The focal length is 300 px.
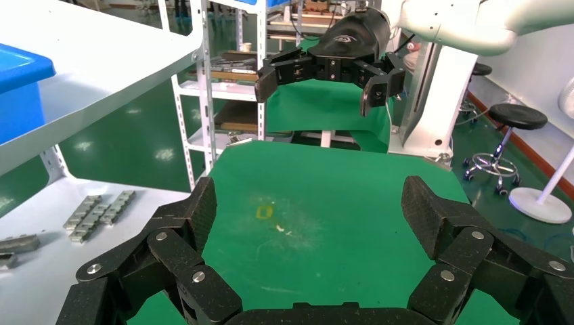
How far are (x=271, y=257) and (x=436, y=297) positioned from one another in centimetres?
44.6

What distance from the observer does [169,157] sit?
7.497 feet

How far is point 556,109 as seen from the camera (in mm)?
2343

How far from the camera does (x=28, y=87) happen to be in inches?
10.21

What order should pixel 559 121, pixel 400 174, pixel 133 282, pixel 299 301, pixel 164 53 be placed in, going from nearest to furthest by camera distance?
pixel 133 282 → pixel 299 301 → pixel 164 53 → pixel 400 174 → pixel 559 121

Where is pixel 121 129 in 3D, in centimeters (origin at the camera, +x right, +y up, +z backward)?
(-146.9, 32.2, -258.7)

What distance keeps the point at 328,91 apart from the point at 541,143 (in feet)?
7.495

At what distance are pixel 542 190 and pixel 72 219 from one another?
9.494 feet

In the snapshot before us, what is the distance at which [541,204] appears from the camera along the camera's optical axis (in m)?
2.033

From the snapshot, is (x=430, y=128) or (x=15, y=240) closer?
(x=15, y=240)

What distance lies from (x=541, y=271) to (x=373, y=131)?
4.526 feet

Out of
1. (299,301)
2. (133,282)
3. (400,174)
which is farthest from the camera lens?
(400,174)

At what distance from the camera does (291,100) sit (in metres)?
1.431

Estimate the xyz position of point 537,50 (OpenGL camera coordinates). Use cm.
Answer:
(221.6, 102.6, -258.8)

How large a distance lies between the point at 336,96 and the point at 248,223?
38.06 inches

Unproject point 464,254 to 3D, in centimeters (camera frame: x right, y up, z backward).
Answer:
(5.7, -2.9, -9.4)

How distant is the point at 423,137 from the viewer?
6.573ft

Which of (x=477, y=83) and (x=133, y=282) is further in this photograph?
(x=477, y=83)

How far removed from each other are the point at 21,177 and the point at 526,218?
134.37 inches

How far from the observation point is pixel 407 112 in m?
2.000

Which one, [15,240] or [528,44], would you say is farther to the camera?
[528,44]

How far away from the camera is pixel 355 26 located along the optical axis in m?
0.358

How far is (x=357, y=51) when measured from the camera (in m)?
0.332
